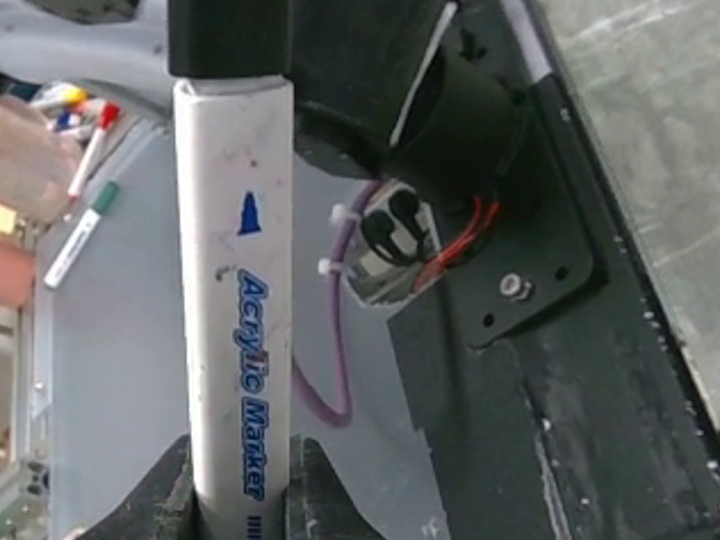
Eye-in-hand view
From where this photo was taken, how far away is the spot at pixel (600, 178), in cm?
Roughly 40.5 centimeters.
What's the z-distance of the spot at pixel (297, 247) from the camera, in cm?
The camera is 54.2 centimeters from the spot at pixel (297, 247).
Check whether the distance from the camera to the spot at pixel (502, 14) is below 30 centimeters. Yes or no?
no
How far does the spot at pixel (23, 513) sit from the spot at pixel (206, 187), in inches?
Best guess: 26.6 inches.
